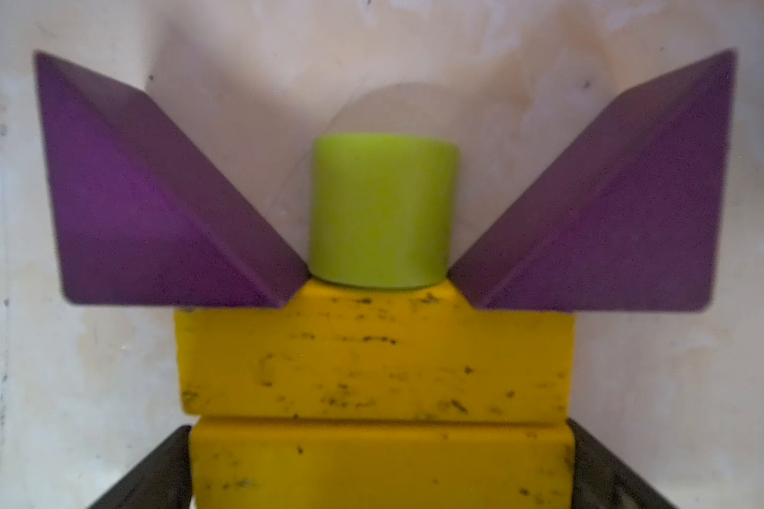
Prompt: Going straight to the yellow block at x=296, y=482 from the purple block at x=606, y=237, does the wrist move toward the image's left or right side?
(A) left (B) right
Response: (A)

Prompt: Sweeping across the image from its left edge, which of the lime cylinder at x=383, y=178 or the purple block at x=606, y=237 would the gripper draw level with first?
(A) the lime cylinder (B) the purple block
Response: (A)

